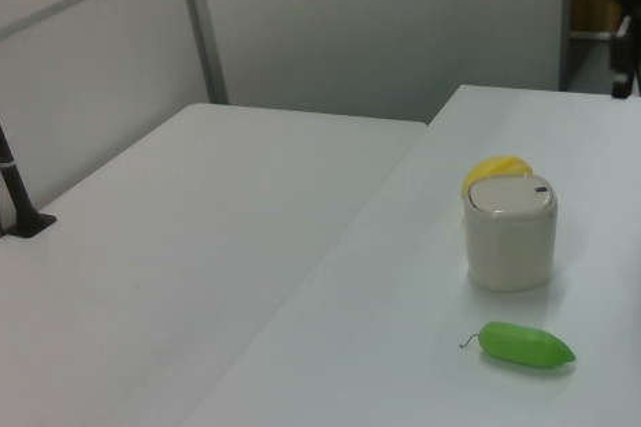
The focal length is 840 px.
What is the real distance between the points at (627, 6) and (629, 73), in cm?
9.3
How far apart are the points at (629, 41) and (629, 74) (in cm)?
6.9
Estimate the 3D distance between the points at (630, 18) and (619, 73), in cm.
7.5
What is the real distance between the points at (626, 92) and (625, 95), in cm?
0.4
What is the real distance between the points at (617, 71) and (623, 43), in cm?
6.0
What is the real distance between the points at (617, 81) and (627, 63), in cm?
4.1
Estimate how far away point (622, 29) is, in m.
1.08
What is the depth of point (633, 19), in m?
1.08
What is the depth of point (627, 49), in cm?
108.5
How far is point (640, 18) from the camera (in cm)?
110.9
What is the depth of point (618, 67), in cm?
111.6
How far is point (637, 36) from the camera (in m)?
1.11
